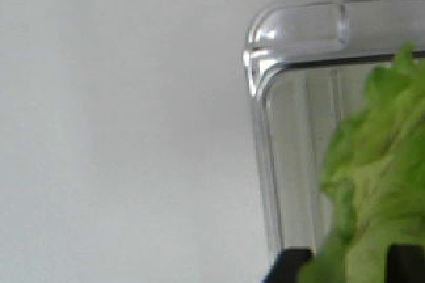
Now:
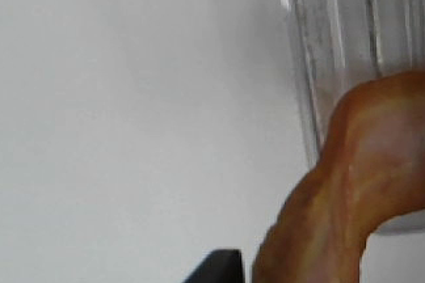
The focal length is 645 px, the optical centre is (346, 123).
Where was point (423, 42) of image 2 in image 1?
out of view
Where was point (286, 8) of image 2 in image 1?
out of view
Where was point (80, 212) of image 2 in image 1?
out of view
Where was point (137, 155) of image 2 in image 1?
out of view
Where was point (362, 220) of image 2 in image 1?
out of view
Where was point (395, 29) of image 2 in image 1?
out of view
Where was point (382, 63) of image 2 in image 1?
out of view
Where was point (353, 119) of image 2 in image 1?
out of view
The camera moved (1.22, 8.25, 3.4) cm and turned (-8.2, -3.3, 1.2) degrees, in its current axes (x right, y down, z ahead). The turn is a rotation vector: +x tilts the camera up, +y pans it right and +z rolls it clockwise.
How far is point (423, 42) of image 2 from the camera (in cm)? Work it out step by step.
In image 1: out of view, so can't triangulate
Estimated depth ≈ 18.0 cm
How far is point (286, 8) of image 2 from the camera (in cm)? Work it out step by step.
In image 1: out of view, so can't triangulate
Estimated depth ≈ 17.7 cm
